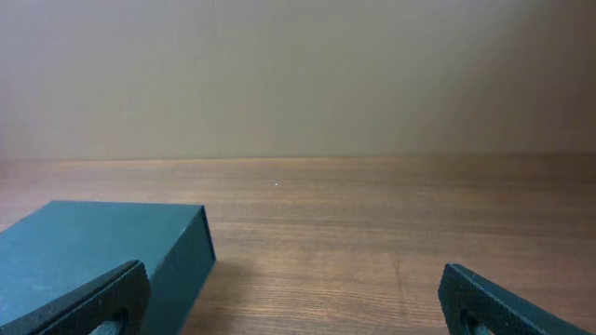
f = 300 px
**does the spot at x=277, y=87 sit further than 120 centimetres away from the lens
Yes or no?**
No

**does the spot at x=74, y=116 sit further than 200 centimetres away from the lens
Yes or no?**
No

**does the spot at x=399, y=297 sit further than 19 centimetres away from the lens
Yes or no?**
Yes

**does the plain wall near x=298, y=74 sit further than 42 centimetres away from the lens
Yes or no?**
Yes

**does the spot at x=409, y=140 sit further than 100 centimetres away from the lens
Yes or no?**
No

